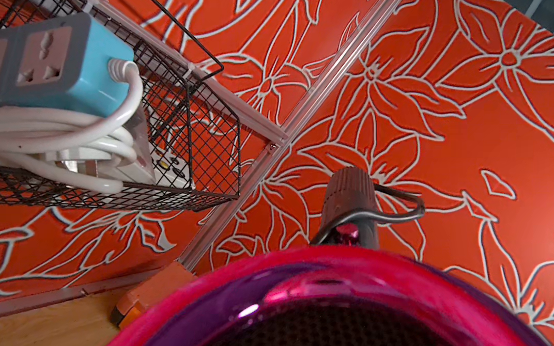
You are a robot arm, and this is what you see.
Input: Distance of the surface at 549,57 from the lens?
A) 97.5 cm B) 46.3 cm C) 67.2 cm D) 141.5 cm
Output: C
Input: the surface at 34,74 further from lens than the surface at 500,142
A) Yes B) No
Output: B
Input: depth of the surface at 357,125
A) 169.7 cm B) 80.1 cm
Output: B
Input: Work out how far the surface at 347,117 is from the camera's viewpoint.
A) 46.6 cm B) 15.3 cm C) 26.7 cm D) 81.1 cm
Output: D
Input: In three-dimensional space, how far apart are the surface at 218,120 and the surface at 357,125?
A) 17.8 cm B) 62.7 cm C) 117.7 cm D) 33.4 cm
Output: D
Input: More than 100 cm between the camera and the surface at 218,120?
A) No B) Yes
Output: A
Input: Depth reading at the surface at 224,257?
A) 138.3 cm B) 88.2 cm
Output: B
